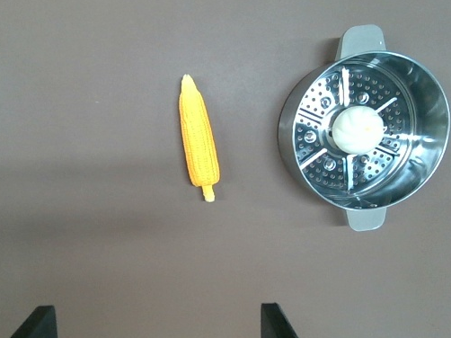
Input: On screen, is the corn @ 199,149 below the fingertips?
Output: No.
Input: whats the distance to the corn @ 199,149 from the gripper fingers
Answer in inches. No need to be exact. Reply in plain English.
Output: Measured at the fingertips, my distance to the corn @ 199,149 is 16 inches.
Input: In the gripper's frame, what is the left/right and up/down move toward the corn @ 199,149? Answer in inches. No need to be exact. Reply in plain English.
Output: The in-plane displacement from the gripper axis to the corn @ 199,149 amounts to 2 inches right and 3 inches up.
